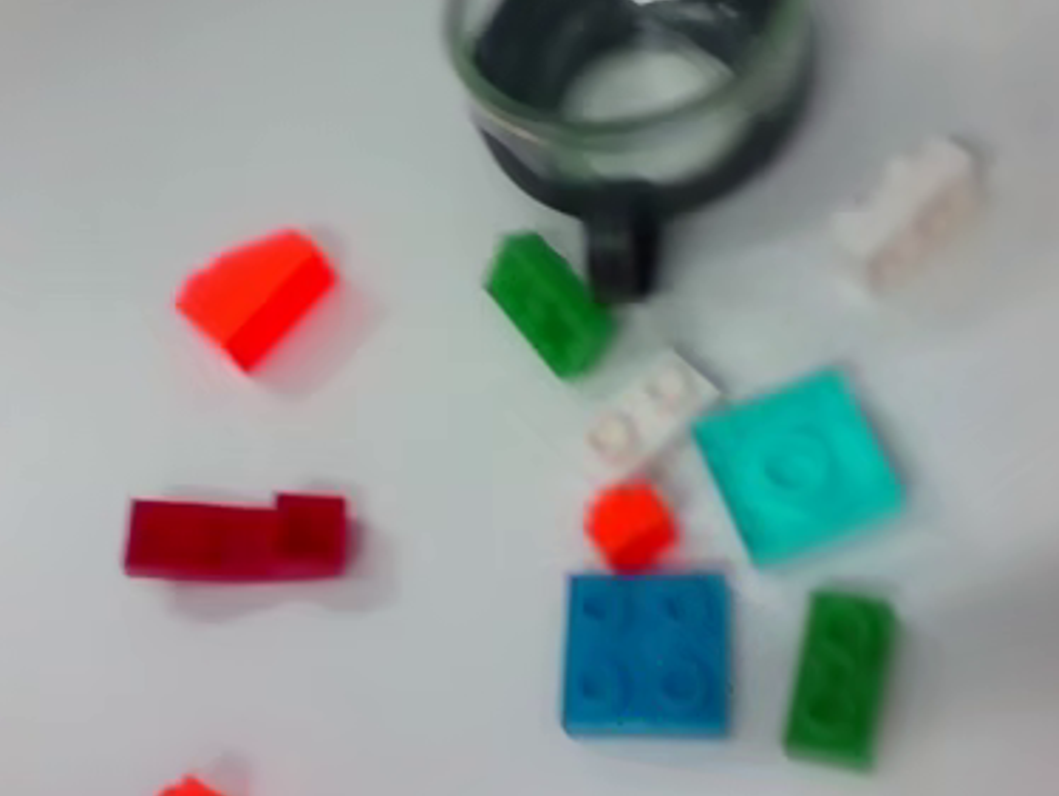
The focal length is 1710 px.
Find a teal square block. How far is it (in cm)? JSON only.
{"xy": [802, 468], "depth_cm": 33.8}
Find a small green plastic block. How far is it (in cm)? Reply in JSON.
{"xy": [536, 290], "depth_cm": 36.7}
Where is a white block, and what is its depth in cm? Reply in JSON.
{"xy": [927, 194], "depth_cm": 35.2}
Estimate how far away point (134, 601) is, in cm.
37.6
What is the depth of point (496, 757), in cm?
33.9
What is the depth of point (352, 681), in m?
0.354
